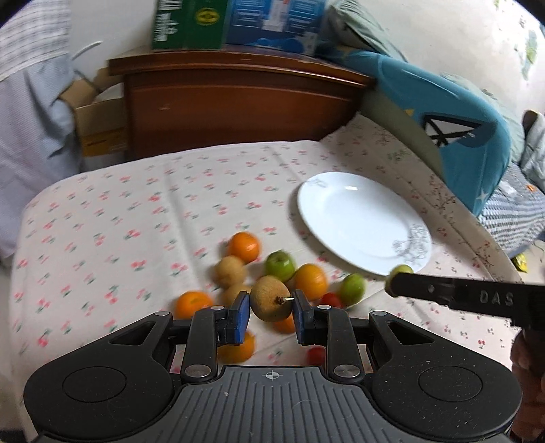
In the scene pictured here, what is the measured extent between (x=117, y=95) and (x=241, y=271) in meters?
0.575

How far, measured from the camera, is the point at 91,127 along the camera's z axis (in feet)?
1.366

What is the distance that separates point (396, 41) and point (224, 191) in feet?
3.115

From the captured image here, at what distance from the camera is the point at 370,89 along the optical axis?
1.441 feet

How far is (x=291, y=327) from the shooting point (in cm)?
20.7

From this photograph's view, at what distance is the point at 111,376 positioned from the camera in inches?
2.00

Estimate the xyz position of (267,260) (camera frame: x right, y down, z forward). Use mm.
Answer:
(-6, 23, 236)

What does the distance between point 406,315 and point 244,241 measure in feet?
0.626

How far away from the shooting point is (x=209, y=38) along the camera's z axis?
0.289 meters

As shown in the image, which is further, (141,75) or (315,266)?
(141,75)

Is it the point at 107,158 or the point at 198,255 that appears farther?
the point at 107,158

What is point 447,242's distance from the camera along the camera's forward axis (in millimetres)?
338

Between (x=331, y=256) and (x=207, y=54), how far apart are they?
1.117 ft

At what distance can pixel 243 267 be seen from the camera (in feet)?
0.764

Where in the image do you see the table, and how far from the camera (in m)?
(102, 221), 0.255 m

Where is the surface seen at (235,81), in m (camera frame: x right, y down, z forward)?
(-0.064, -0.255, 0.366)

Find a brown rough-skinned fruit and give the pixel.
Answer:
(270, 303)

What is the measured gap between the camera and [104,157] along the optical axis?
485mm

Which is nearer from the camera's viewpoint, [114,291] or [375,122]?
[114,291]
